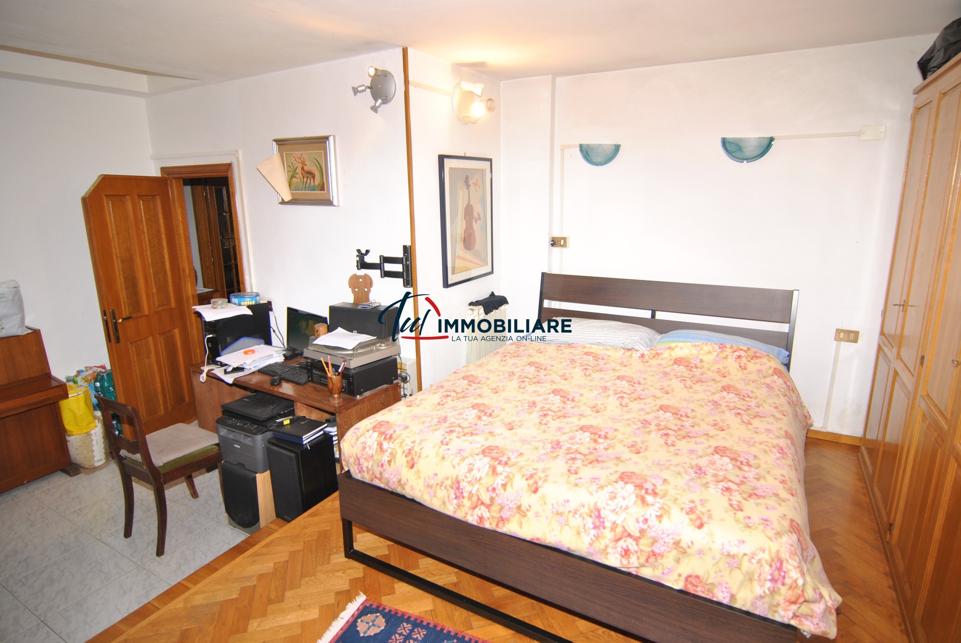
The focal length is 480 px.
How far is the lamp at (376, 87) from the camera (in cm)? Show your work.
Endpoints: (394, 79), (370, 107)
Real span ≈ 22.4 cm
Apparent span = √((394 - 370)² + (107 - 79)²) = 37 px
Distance from the camera = focal length · real span / apparent span = 480 · 22.4 / 37 = 290.6 cm
